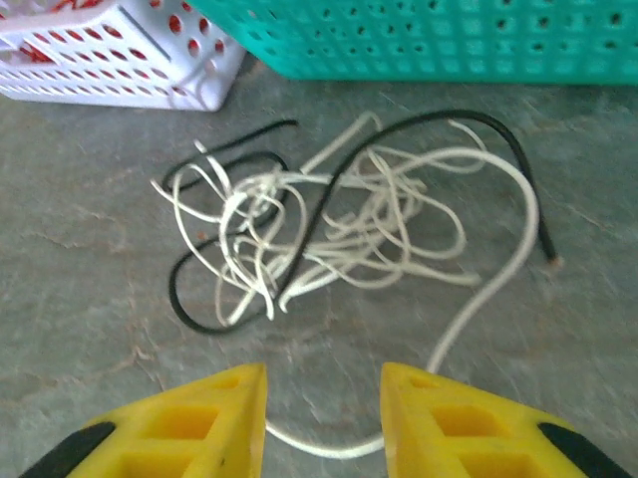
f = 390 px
<question>Which vertical edge of the frame is the closest one to the white basket at (118, 52), left or right?</question>
<answer>left</answer>
<question>Sorting the image centre and the teal basket at (433, 40) by x descending, which comes first, the object or the centre?</question>
<answer>the object</answer>
